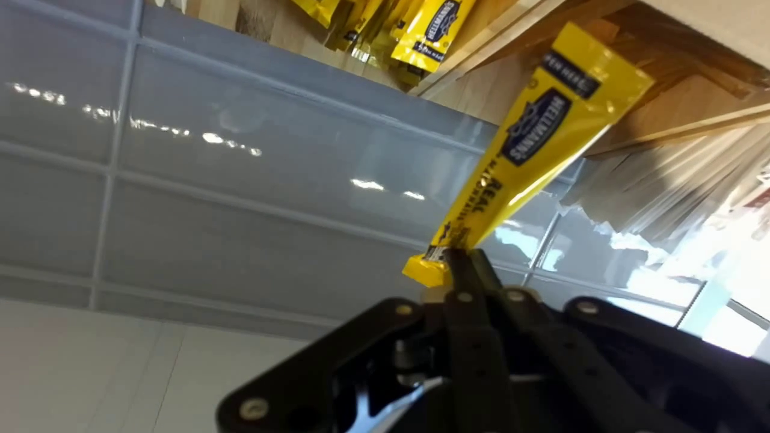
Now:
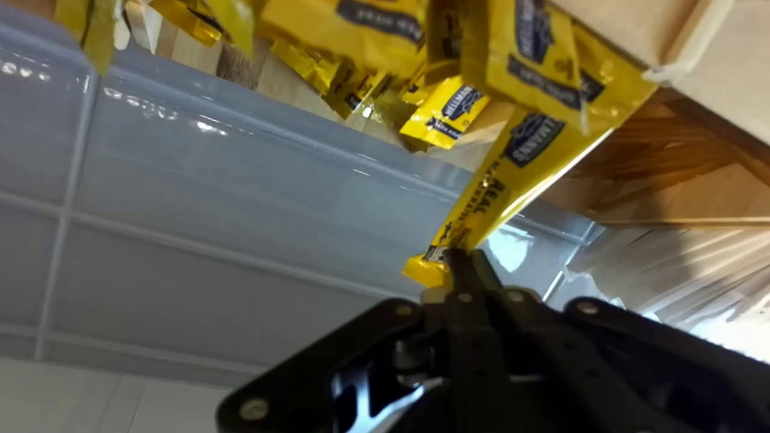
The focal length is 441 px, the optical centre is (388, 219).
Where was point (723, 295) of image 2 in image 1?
[699, 205]
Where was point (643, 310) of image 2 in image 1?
[629, 228]
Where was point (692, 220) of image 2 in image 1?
[660, 134]
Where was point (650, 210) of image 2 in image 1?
[625, 133]
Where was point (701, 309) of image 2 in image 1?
[682, 222]
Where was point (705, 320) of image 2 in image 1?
[688, 234]
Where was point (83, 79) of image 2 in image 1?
[123, 52]
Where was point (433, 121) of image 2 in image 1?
[418, 45]
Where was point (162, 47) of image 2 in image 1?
[190, 7]
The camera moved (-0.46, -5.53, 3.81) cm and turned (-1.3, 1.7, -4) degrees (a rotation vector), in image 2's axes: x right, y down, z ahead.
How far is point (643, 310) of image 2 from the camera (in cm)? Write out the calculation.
In image 1: (629, 228)
Lens distortion: small
Without the rotation = (629, 228) rotated by (1.3, -1.7, 4) degrees = (611, 234)
Disparity in y = 234 - 310 = -76 px
Pixels from centre = 234 - 219 = 15 px
Depth = (focal length * move down - pixels from centre * move ahead) / disparity = (441 * (-5.53) - 15 * 3.81) / (-76) = (-2438.73 - 57.15) / (-76) = -2495.88 / (-76) = 32.8 cm
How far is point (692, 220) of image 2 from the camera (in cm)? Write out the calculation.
In image 1: (660, 134)
Lens distortion: small
Without the rotation = (660, 134) rotated by (1.3, -1.7, 4) degrees = (649, 144)
Disparity in y = 144 - 220 = -76 px
Pixels from centre = 144 - 219 = -75 px
Depth = (focal length * move down - pixels from centre * move ahead) / disparity = (441 * (-5.53) - (-75) * 3.81) / (-76) = (-2438.73 - (-285.75)) / (-76) = -2152.98 / (-76) = 28.3 cm
